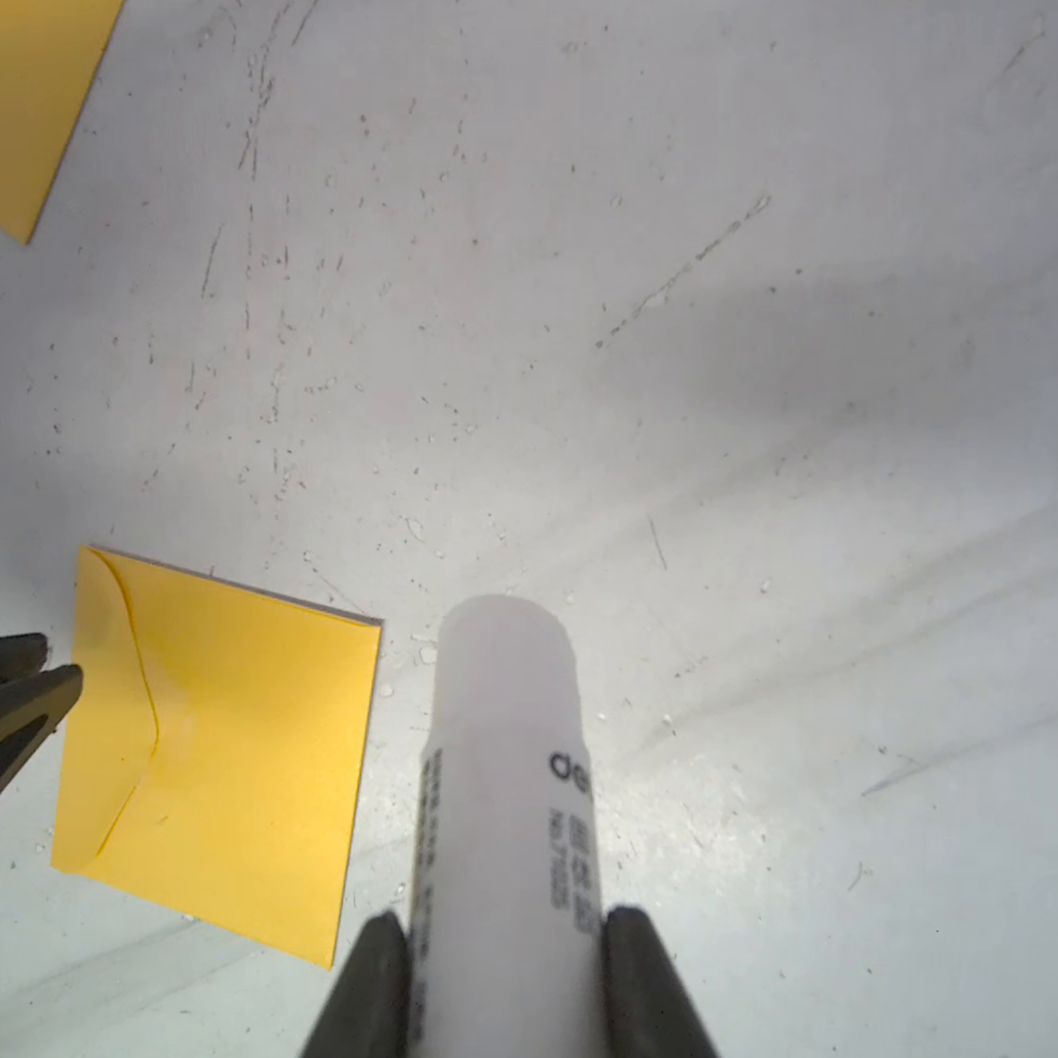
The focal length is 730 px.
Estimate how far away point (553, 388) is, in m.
0.203
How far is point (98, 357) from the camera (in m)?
0.236
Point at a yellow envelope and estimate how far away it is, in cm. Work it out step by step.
Position in the image: (220, 718)
Opposite edges: (184, 912), (231, 586)
Apparent size = √((231 − 184)² + (912 − 586)²) = 329 px
Physical size ≈ 10.9 cm
Depth = focal length × physical size / apparent size = 730 × 10.9 / 329 = 24.2 cm
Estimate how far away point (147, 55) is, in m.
0.221
